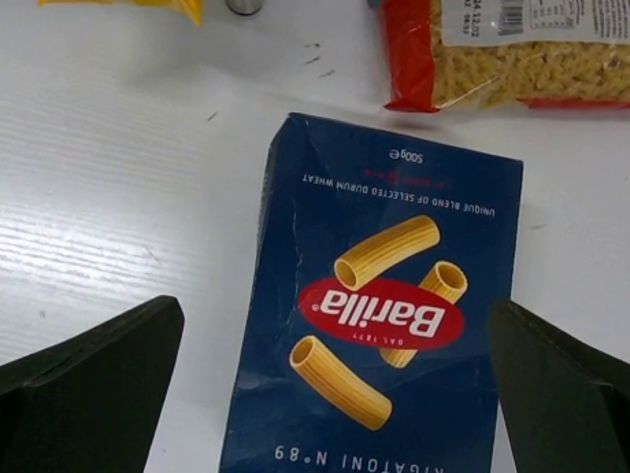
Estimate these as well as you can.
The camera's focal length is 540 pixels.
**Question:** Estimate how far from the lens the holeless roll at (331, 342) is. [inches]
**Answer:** No holeless roll in view, so I can't say.

